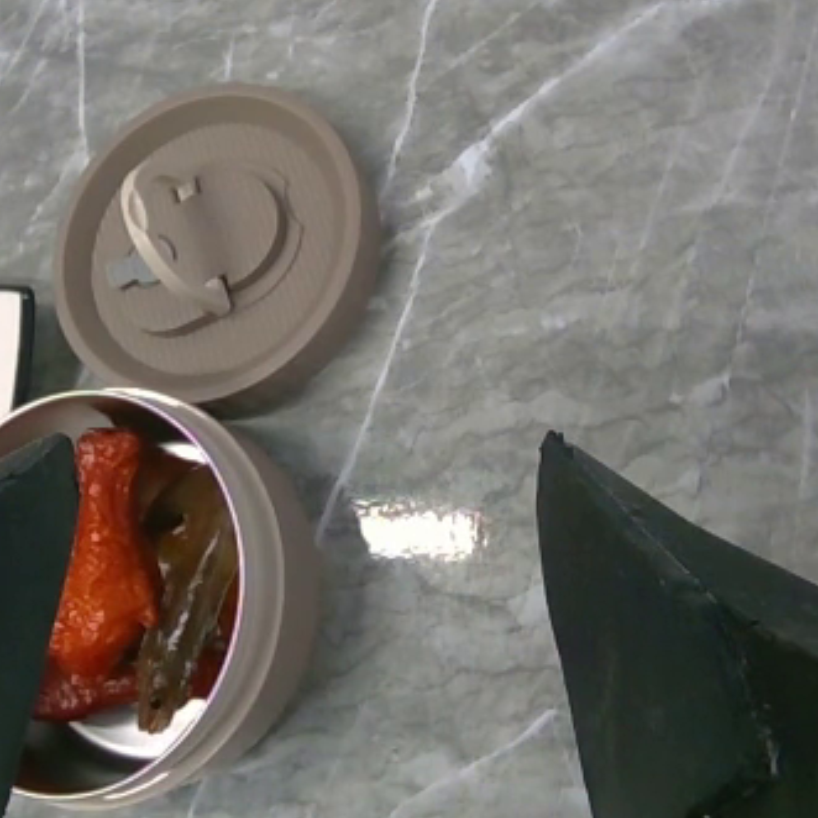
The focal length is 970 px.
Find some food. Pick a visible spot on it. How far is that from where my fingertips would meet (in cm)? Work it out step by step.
Where the fingertips would meet: pixel (300, 464), depth ≈ 14.9 cm
Food: pixel (144, 626), depth ≈ 26.5 cm
Ahead = object depth - fingertip depth = 26.5 - 14.9 = 11.6 cm
Right of the fingertips ≈ -4.7 cm
Down from the fingertips ≈ 5.9 cm
Total distance = √(ahead² + right² + down²) = √(11.6² + (-4.7)² + 5.9²) = 13.8 cm
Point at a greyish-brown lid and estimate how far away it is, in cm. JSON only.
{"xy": [221, 238], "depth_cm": 32.3}
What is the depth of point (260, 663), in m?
0.25
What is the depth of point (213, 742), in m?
0.25
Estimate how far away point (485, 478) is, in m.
0.29
